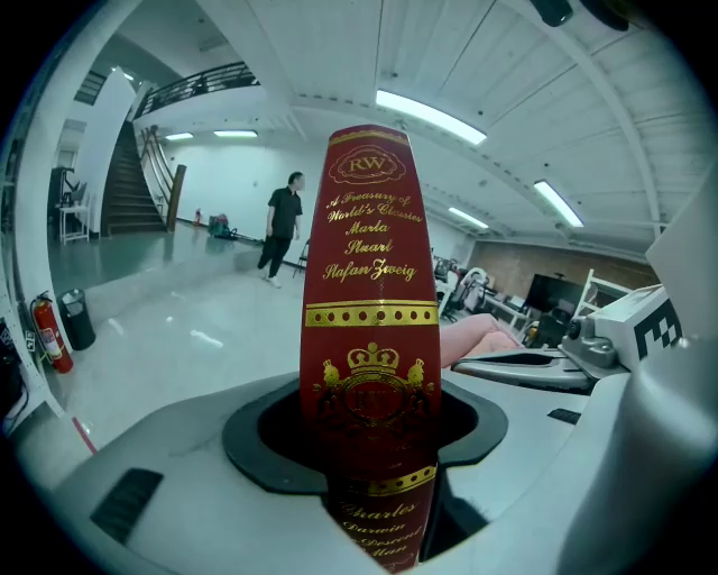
- camera depth of the point at (303, 230): 3.21 m
- the point at (281, 242) depth value: 2.13 m
- camera distance the point at (217, 286) minus the point at (388, 334): 1.57 m
- range to the point at (245, 284): 1.96 m
- the point at (238, 192) range from camera: 2.93 m
